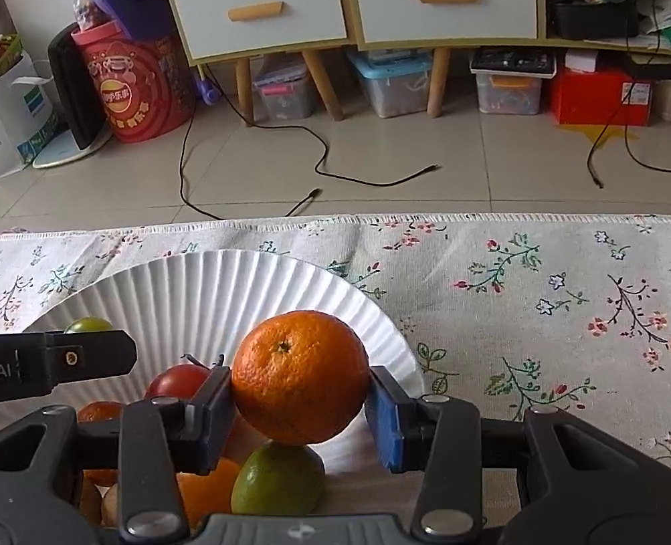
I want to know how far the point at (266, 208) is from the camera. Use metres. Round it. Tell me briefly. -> The point at (266, 208) sits 0.91 m from the camera.
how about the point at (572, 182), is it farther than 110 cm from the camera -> Nope
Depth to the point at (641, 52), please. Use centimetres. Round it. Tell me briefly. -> Looking through the camera, the point at (641, 52) is about 81 cm away.
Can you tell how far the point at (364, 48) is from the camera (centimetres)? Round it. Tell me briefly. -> Along the camera's viewing axis, the point at (364, 48) is 95 cm out.
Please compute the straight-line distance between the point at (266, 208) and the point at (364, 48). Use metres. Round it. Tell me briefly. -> The 3D distance between the point at (266, 208) and the point at (364, 48) comes to 0.39 m.
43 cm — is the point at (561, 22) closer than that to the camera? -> Nope
